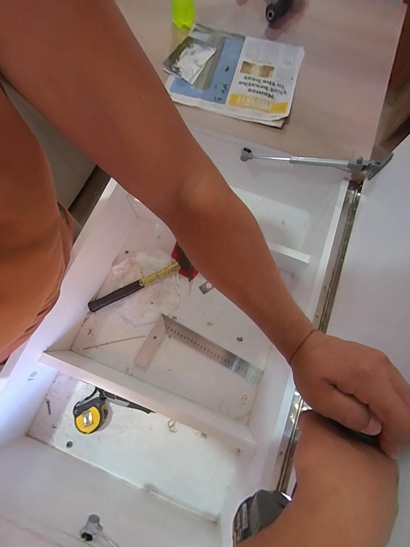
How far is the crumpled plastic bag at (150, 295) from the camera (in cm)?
63.2
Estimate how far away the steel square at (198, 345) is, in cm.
58.2
